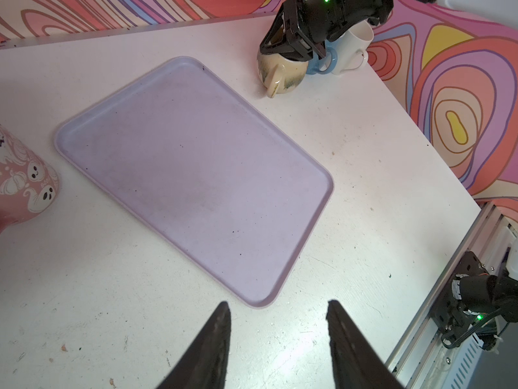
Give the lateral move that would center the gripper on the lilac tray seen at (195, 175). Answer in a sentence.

The lateral offset of the lilac tray seen at (195, 175) from the gripper fingertips is 13.1 centimeters to the left.

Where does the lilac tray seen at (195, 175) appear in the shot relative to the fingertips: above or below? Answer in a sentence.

The lilac tray seen at (195, 175) appears above the fingertips in the shot.

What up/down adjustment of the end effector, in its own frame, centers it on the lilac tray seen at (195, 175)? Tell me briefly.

Move the gripper 4.9 centimeters down.

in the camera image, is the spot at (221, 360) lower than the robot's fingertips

Yes.

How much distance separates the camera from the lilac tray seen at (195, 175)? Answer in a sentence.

The distance from the camera to the lilac tray seen at (195, 175) comes out to 35.1 centimeters.

